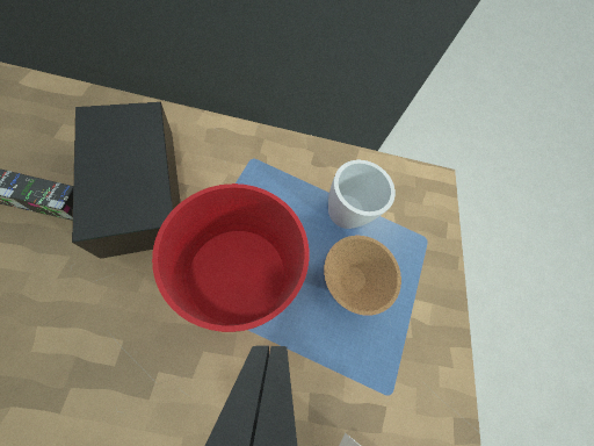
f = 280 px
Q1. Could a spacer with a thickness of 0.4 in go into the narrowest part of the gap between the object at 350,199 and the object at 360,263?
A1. yes

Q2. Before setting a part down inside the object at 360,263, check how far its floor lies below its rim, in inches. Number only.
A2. 1.3

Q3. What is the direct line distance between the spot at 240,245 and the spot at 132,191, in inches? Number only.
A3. 5.0

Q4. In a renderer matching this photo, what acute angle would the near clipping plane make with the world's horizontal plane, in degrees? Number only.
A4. 25

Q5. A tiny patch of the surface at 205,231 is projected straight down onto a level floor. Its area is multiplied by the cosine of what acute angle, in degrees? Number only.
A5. 84

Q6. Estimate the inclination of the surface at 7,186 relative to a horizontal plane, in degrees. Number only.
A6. 0

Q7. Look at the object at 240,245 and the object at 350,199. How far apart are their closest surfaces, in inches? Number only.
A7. 2.6

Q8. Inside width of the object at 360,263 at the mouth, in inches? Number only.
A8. 3.2

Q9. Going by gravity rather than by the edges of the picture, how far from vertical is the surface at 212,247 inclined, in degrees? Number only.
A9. 89

